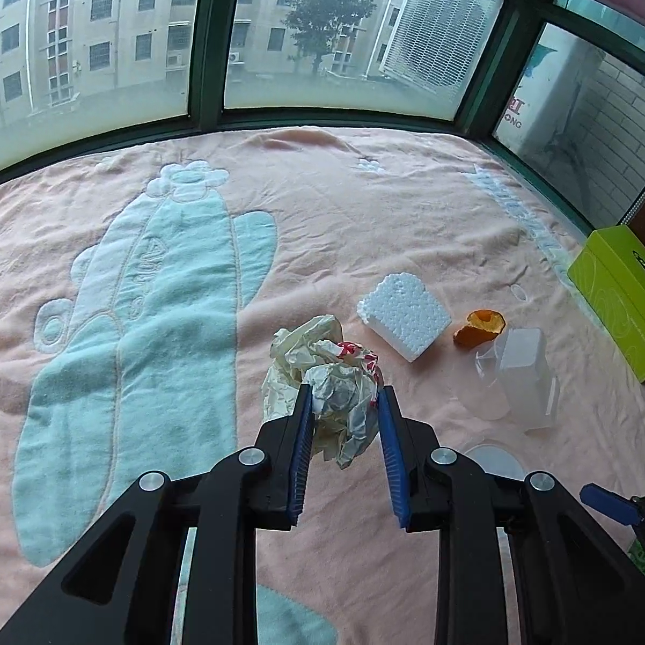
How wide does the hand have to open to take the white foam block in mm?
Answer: 60
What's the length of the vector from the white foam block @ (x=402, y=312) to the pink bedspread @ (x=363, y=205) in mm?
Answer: 179
